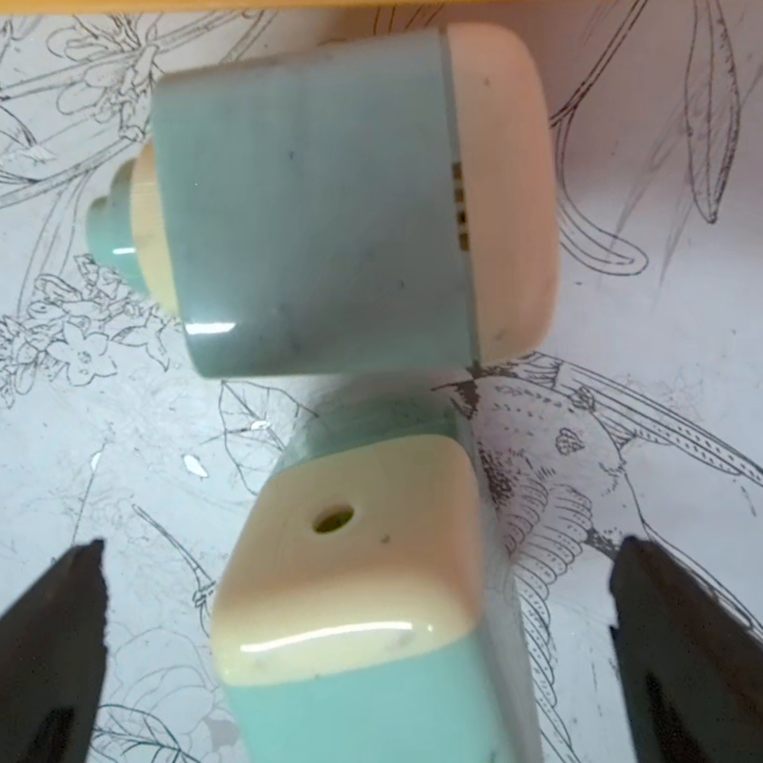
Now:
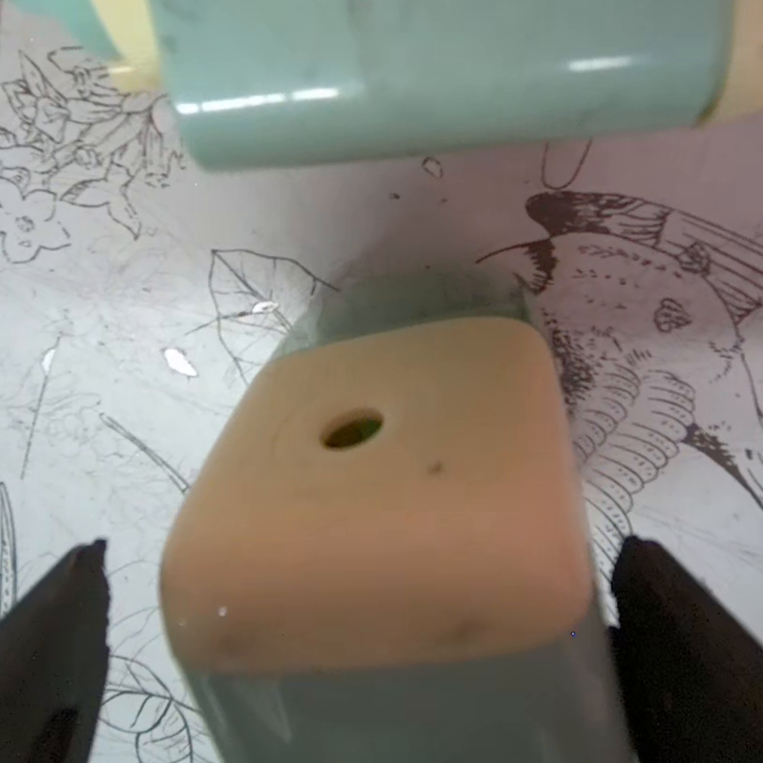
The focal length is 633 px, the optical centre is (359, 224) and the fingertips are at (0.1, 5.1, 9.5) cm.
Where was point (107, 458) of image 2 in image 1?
[136, 541]
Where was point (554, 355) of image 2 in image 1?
[479, 468]
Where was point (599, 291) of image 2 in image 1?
[512, 421]
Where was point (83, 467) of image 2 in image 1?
[117, 547]
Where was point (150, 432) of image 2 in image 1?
[170, 521]
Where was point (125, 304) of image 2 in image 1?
[155, 419]
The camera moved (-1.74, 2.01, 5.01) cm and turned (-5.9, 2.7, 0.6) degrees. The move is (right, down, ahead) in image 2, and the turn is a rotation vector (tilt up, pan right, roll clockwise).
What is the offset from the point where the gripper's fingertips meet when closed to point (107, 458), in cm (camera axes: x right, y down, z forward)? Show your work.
In image 1: (136, 541)
Lens distortion: small, but non-square pixels can throw off triangulation
Estimated depth ≈ 16.5 cm
Right of the camera ≈ -6.6 cm
Down from the camera ≈ 5.7 cm
From the fingertips = (right, down, depth) - fingertips = (-6.6, 5.7, 16.5) - (0.1, 5.1, 9.5) = (-6.7, 0.6, 7.0) cm
Between the fingers? no
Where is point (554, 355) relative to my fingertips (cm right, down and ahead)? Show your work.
In image 1: (479, 468)
Lens distortion: small
With the camera's turn undone = (479, 468) rotated by (5.9, -2.7, -0.6) degrees = (447, 393)
Shift in x = 447 - 554 = -107 px
Pixels from centre = 447 - 359 = 88 px
Depth = (focal length × move right - pixels from centre × move ahead) / shift = (633 × (-1.74) - 88 × 5.01) / (-107) = (-1101.42 - 440.88) / (-107) = -1542.3 / (-107) = 14.4 cm
Right of the camera ≈ 4.4 cm
Down from the camera ≈ 2.8 cm
From the fingertips = (right, down, depth) - fingertips = (4.4, 2.8, 14.4) - (0.1, 5.1, 9.5) = (4.3, -2.3, 4.9) cm
Between the fingers? no
